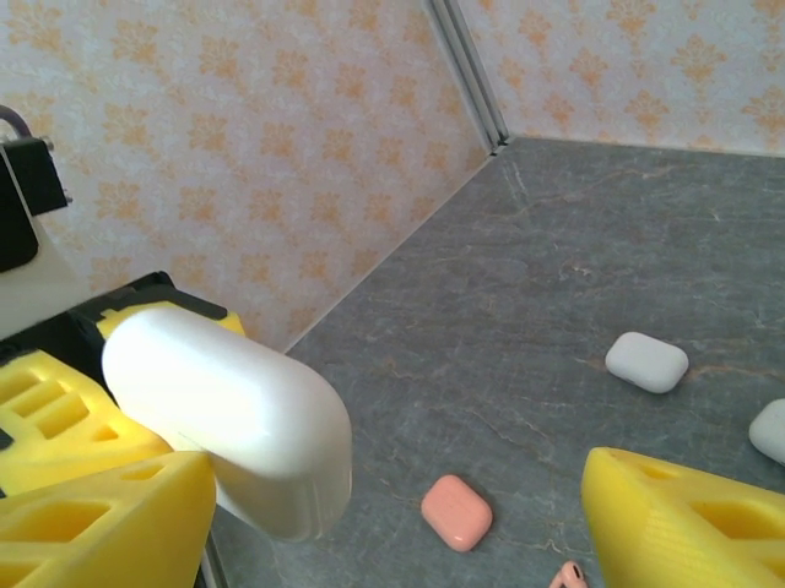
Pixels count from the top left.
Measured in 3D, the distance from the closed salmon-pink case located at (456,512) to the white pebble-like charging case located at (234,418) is thirty-five centimetres.
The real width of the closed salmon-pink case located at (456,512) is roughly six centimetres.
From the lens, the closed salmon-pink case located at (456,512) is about thirty-nine centimetres away.
